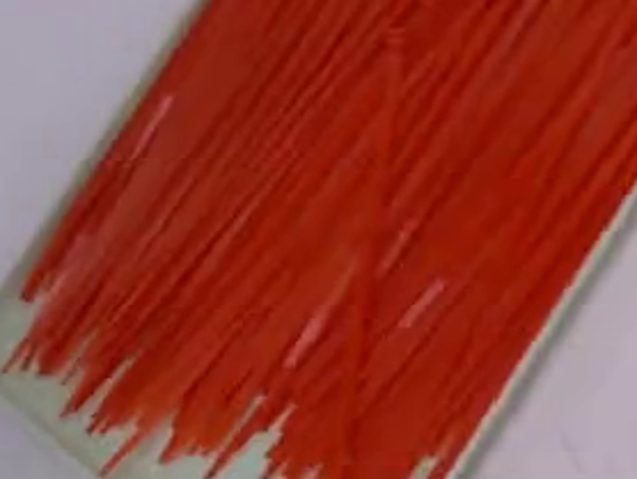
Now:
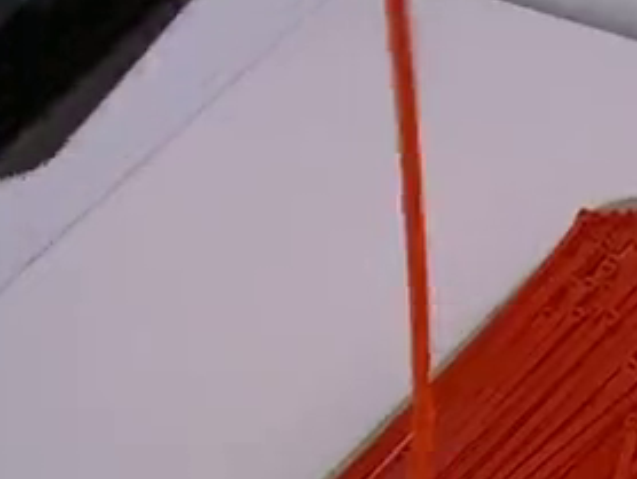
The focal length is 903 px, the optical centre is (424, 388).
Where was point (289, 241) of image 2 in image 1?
out of view
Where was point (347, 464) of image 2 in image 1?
[101, 150]
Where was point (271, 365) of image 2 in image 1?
[0, 60]
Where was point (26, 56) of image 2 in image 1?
moved
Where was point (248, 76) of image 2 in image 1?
out of view
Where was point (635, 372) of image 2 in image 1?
out of view
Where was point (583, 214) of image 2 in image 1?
out of view
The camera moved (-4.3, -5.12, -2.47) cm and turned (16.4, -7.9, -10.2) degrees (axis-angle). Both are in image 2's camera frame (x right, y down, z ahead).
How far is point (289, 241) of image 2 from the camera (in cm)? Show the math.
Same point in image 1: out of view, so can't triangulate
Depth by eye ~ 67.1 cm
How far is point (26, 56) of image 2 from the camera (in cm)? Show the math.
Same point in image 1: it moved, so can't triangulate
Depth by eye ~ 10.3 cm
